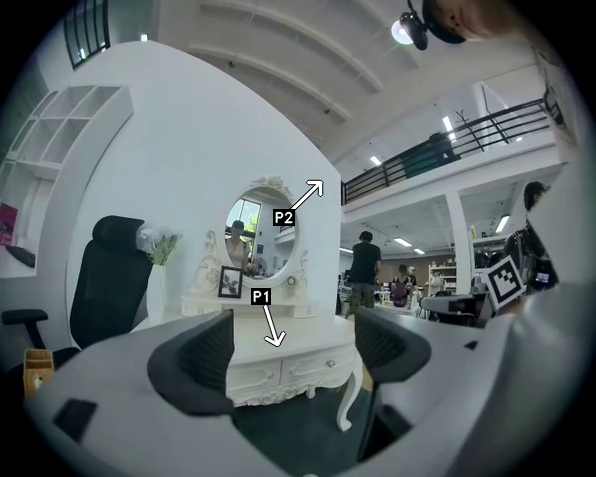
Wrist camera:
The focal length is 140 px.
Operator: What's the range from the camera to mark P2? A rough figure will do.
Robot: ~120 cm
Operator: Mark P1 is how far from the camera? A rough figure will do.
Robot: ~43 cm
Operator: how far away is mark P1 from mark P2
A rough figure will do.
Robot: ~120 cm
